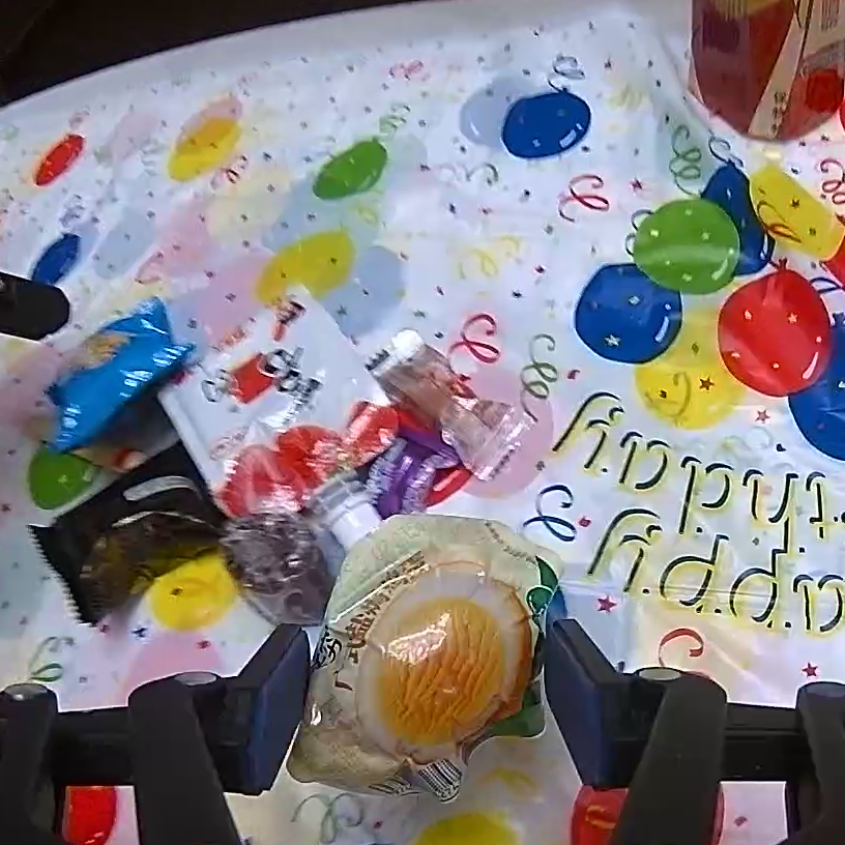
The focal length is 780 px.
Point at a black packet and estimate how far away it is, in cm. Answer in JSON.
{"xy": [155, 519], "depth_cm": 26.3}
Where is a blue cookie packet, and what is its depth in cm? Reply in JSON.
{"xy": [133, 351], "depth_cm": 28.3}
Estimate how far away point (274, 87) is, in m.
0.416
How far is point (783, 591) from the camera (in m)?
0.219
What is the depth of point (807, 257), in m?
0.262
